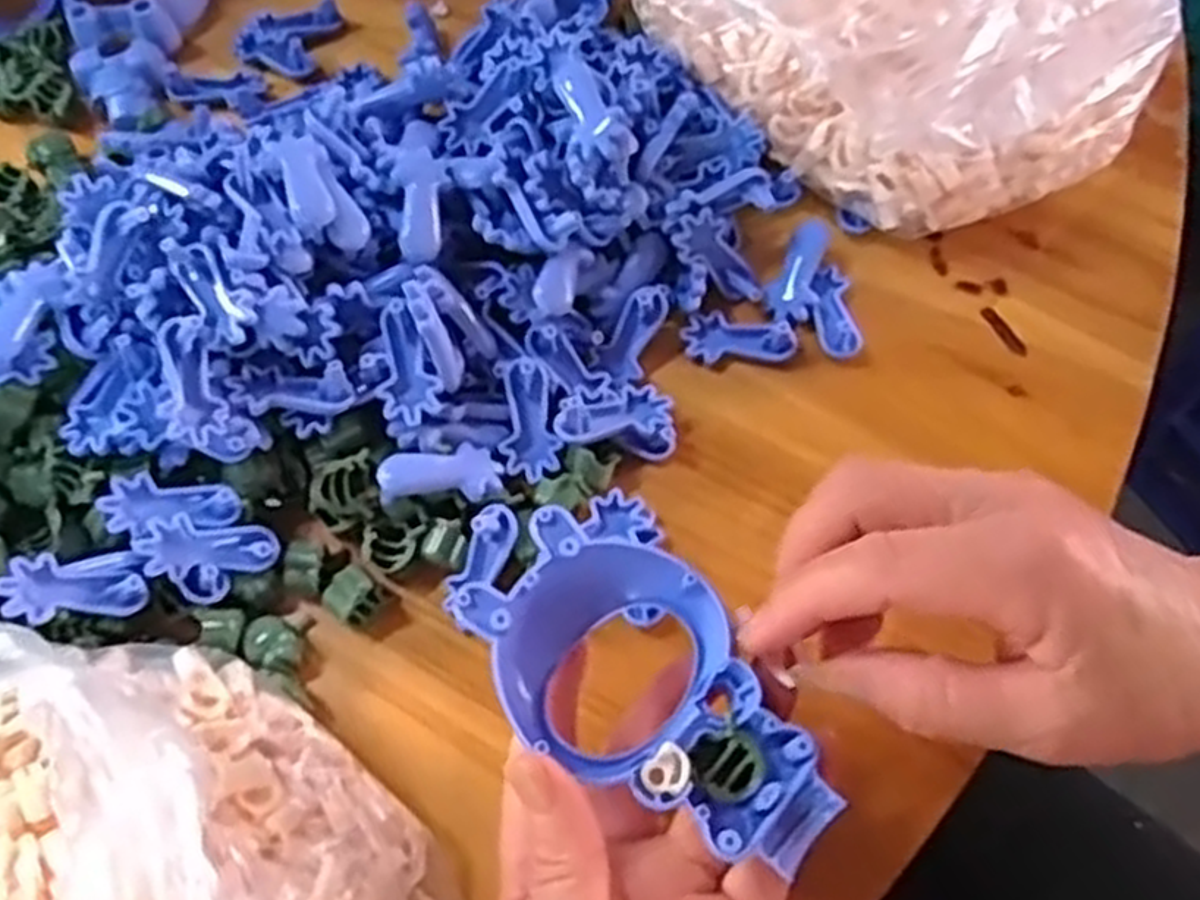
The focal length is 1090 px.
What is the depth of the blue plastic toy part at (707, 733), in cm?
27.6
